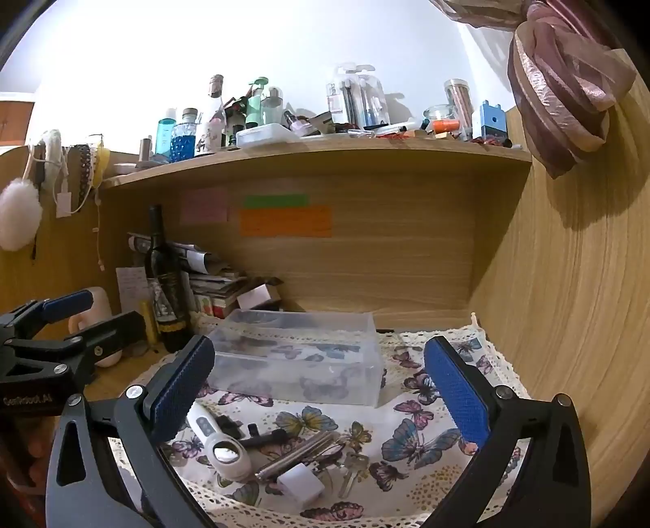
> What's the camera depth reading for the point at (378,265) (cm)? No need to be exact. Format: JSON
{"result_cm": 52}
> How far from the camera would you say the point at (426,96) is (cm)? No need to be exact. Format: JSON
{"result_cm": 43}
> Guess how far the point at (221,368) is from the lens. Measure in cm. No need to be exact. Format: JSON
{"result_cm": 32}
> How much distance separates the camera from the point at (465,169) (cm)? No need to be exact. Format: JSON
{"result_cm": 36}
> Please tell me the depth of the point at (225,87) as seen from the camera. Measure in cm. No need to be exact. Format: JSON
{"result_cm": 49}
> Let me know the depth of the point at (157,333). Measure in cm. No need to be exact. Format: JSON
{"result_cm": 46}
